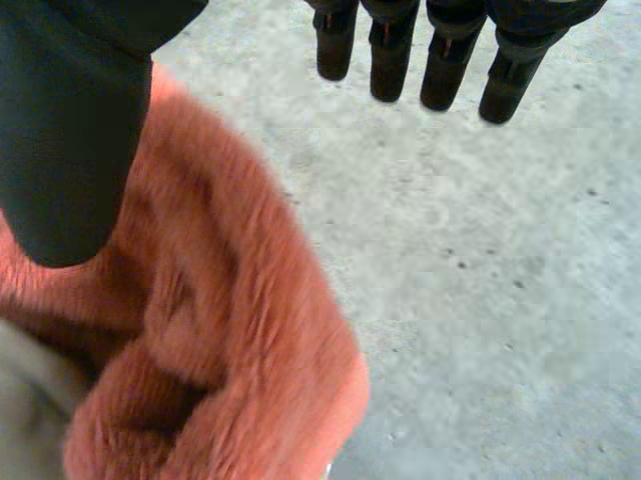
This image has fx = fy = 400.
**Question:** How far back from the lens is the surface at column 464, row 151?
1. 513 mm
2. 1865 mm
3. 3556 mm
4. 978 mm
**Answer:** 1

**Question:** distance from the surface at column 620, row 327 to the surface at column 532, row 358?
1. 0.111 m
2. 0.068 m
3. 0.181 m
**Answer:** 1

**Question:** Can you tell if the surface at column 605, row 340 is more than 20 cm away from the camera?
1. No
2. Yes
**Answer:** 2

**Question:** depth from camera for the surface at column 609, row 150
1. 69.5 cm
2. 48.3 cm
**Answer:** 2

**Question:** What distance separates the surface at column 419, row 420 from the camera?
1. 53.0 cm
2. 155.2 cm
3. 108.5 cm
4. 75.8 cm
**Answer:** 1

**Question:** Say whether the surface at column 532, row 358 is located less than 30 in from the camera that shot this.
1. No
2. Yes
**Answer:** 2

